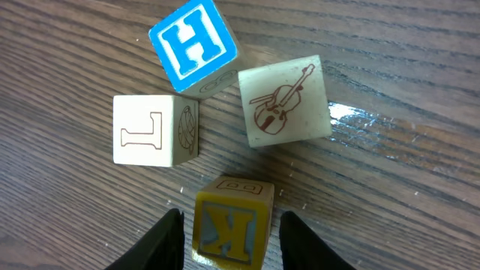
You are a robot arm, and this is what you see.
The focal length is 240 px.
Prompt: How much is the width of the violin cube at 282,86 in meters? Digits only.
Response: 0.030

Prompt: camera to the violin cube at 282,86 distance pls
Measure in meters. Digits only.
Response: 0.089

